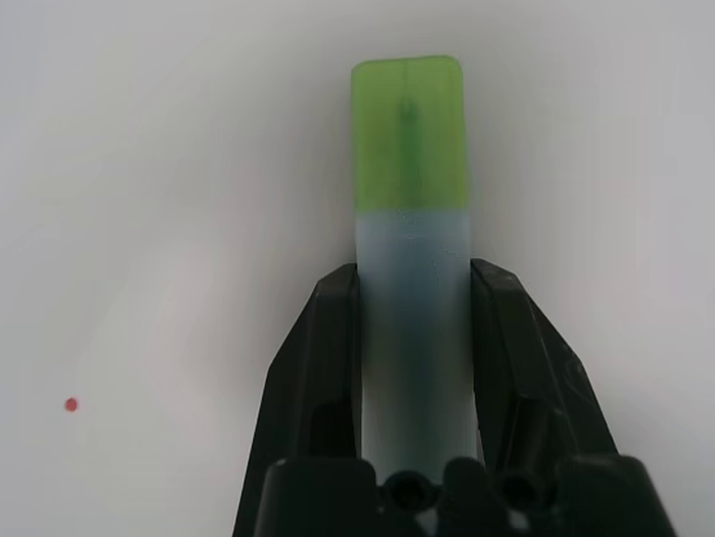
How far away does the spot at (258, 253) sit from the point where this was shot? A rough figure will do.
That's 14cm.
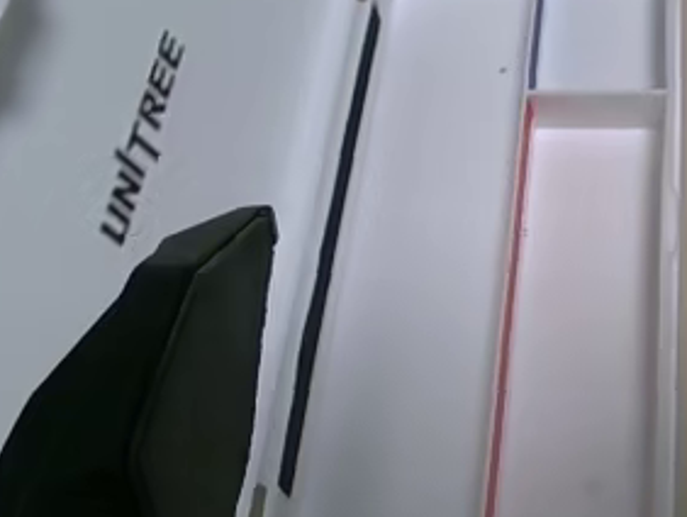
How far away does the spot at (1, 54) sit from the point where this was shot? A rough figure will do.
That's 19cm.
